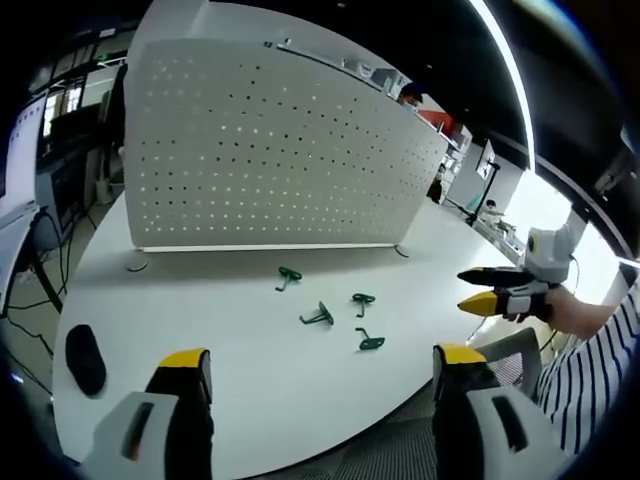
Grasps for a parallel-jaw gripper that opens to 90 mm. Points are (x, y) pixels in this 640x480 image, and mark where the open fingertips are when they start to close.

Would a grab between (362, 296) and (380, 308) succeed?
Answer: No

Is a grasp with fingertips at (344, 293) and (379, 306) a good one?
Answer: Yes

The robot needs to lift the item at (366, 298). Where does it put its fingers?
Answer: [[345, 295], [378, 305]]

